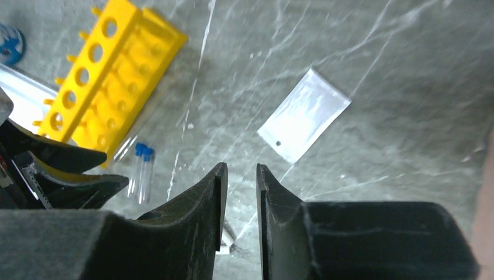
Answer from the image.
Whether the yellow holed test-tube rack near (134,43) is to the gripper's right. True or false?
False.
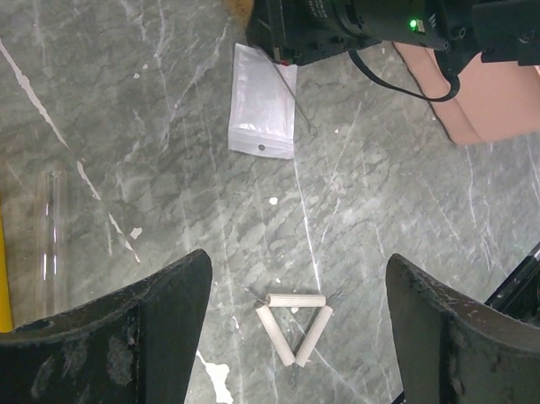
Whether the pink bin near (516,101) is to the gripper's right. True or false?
True.
